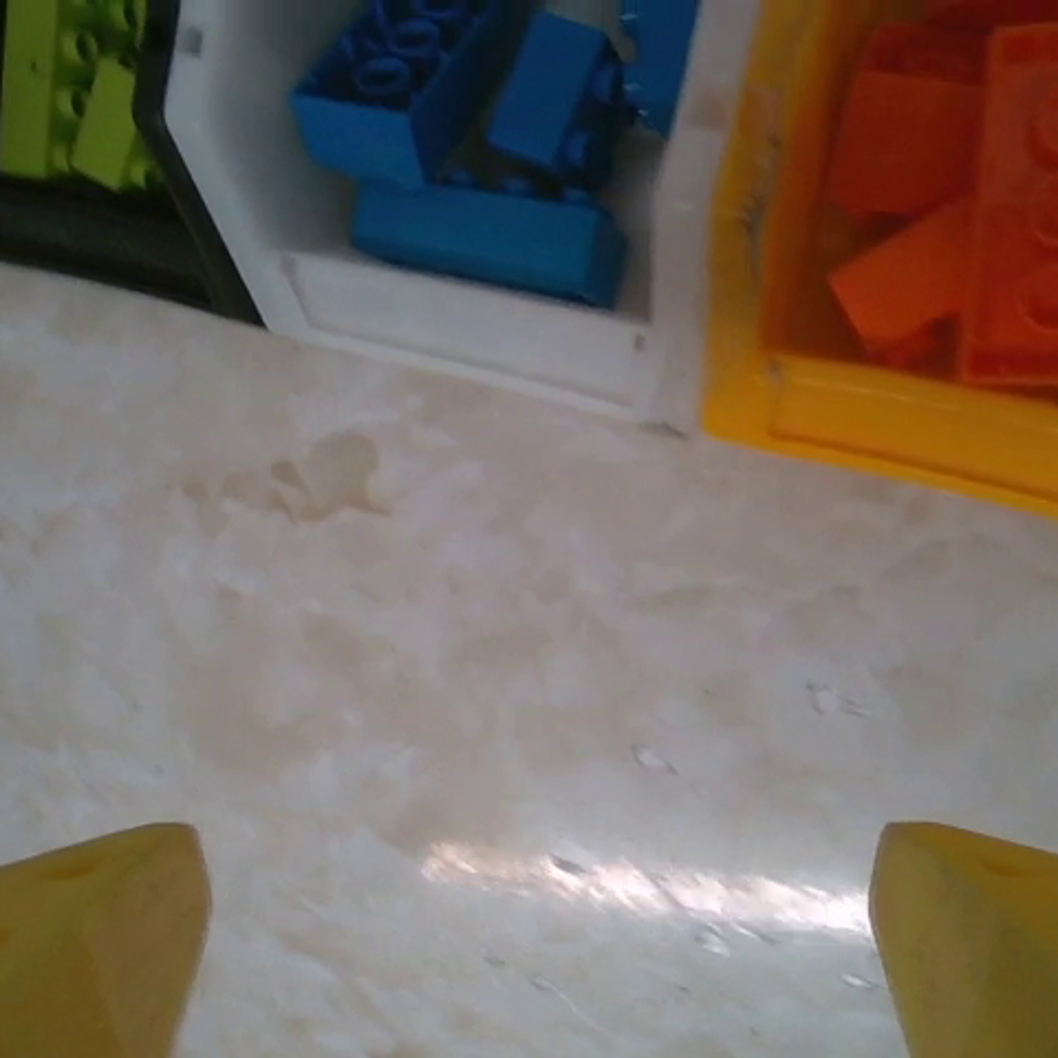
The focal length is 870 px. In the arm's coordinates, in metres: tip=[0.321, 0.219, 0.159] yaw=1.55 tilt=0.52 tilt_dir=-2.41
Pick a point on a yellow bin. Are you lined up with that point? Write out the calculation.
Yellow bin: pixel (933, 419)
Spot straight below the gripper: (741, 628)
Gap right in the image ~ 0.044 m
Gap up in the image ~ 0.052 m
Image right, in the arm's axes = (cos(yaw), sin(yaw)) = (cos(1.55), sin(1.55)) = (0.021, 1.000)
Image up, in the arm's axes = (-sin(yaw), cos(yaw)) = (-1.000, 0.021)
Move = gap right * image right + gap up * image up = 0.044 * (0.021, 1.000) + 0.052 * (-1.000, 0.021) = (-0.051, 0.045) m
New position = tip + move = (0.321, 0.219) + (-0.051, 0.045) = (0.270, 0.264) m
Length of the move = sqrt((-0.051)**2 + 0.045**2) = 0.068 m
Lined up (within 0.02 m)? 0.068 >= 0.02, so no
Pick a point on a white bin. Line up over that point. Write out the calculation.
White bin: pixel (470, 331)
Spot straight below the gripper: (741, 628)
Gap right in the image ~ -0.059 m
Gap up in the image ~ 0.076 m
Image right, in the arm's axes = (cos(yaw), sin(yaw)) = (cos(1.55), sin(1.55)) = (0.021, 1.000)
Image up, in the arm's axes = (-sin(yaw), cos(yaw)) = (-1.000, 0.021)
Move = gap right * image right + gap up * image up = -0.059 * (0.021, 1.000) + 0.076 * (-1.000, 0.021) = (-0.077, -0.057) m
New position = tip + move = (0.321, 0.219) + (-0.077, -0.057) = (0.244, 0.162) m
Length of the move = sqrt((-0.077)**2 + (-0.057)**2) = 0.096 m
Lined up before the move (within 0.02 m)? 0.096 >= 0.02, so no
